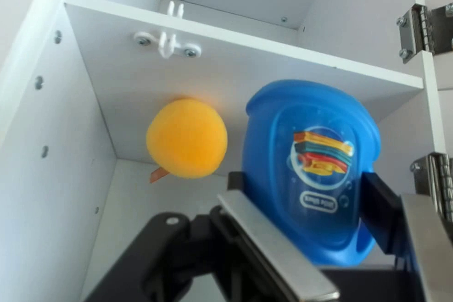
Any idea how wide the round yellow toy near x=187, y=137 is?
The physical width of the round yellow toy near x=187, y=137 comes out to 64 mm.
Distance, the round yellow toy near x=187, y=137 to the blue bottle near x=313, y=160?
The blue bottle near x=313, y=160 lies at a distance from the round yellow toy near x=187, y=137 of about 133 mm.
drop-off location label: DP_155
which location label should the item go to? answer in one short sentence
it should go to DP_155.
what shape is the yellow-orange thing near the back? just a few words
round, like a ball
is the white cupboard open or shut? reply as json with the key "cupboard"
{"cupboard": "open"}
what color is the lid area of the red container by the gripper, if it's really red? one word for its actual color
blue
